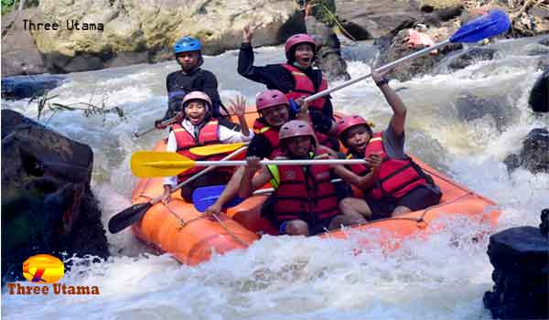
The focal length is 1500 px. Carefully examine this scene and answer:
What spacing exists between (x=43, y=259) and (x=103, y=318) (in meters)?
1.66

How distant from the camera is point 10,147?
28.4ft

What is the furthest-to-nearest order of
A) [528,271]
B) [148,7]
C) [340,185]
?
1. [148,7]
2. [340,185]
3. [528,271]

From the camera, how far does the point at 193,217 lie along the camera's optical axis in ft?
29.5

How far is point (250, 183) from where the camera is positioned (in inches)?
325

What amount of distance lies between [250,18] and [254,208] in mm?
15367

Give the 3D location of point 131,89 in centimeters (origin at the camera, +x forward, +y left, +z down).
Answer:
(1923, 183, -91)

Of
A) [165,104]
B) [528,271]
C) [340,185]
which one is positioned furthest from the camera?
[165,104]

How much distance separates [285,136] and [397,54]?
1187cm

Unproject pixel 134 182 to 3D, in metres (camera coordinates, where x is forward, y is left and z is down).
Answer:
(11.98, 1.12, 0.18)

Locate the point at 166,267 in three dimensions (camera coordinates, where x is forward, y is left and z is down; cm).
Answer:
(881, 64, 63)

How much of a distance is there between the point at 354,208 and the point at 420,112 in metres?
6.62

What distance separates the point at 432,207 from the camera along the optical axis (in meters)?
8.28

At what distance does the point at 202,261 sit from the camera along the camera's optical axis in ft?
26.8

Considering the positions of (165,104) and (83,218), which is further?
(165,104)

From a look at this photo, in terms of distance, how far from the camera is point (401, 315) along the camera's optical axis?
21.6ft

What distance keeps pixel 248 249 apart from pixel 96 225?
2100 millimetres

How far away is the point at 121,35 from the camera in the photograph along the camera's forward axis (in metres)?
23.1

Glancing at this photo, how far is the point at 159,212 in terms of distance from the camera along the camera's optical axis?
9562 mm

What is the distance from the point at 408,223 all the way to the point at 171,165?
4.70 ft

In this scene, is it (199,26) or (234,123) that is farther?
(199,26)

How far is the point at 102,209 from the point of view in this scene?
10.7m

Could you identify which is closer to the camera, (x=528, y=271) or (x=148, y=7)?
(x=528, y=271)
